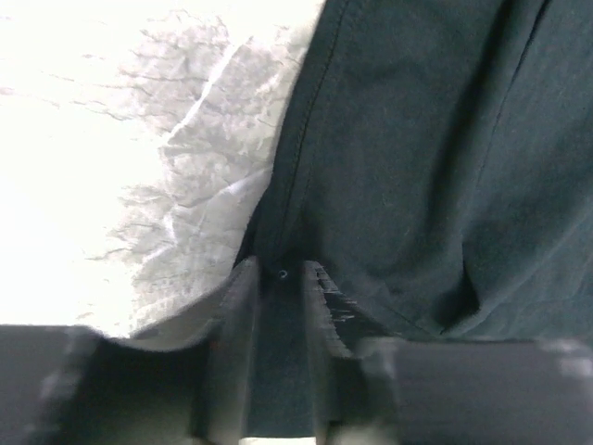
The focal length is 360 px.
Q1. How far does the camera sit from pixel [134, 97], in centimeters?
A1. About 11.7 cm.

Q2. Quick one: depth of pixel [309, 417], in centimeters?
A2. About 18.3 cm.

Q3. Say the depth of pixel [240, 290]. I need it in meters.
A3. About 0.126 m.

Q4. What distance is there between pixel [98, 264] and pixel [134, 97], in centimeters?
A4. About 6.1 cm.

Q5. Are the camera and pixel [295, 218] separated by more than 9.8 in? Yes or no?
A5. No.

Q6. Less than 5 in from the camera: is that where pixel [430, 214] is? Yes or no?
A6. No.

